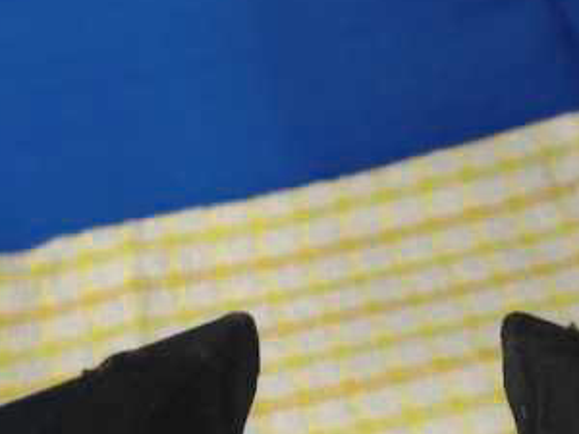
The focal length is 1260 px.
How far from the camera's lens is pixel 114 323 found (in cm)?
38.7

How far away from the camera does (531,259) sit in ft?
1.275

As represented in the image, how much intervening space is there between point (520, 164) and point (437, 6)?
3.40 inches

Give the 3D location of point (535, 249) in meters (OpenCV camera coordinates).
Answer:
(0.077, 0.010, 0.391)

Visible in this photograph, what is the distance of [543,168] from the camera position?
0.411 meters

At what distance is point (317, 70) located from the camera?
1.489 ft

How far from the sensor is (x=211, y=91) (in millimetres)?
452

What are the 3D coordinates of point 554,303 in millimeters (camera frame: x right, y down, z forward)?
(81, 26, 377)

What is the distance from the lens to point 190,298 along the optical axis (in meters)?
0.391

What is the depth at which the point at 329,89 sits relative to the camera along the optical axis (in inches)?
17.62

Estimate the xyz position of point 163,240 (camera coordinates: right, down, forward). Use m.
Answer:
(-0.040, 0.008, 0.406)

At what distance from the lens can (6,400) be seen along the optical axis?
14.67 inches

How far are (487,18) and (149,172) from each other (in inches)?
5.43

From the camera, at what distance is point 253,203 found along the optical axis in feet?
1.355

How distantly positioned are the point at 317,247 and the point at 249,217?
0.085 ft

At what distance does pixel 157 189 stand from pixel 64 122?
0.048 m

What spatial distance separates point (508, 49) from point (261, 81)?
0.294 ft

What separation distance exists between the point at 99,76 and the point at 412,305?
0.153m
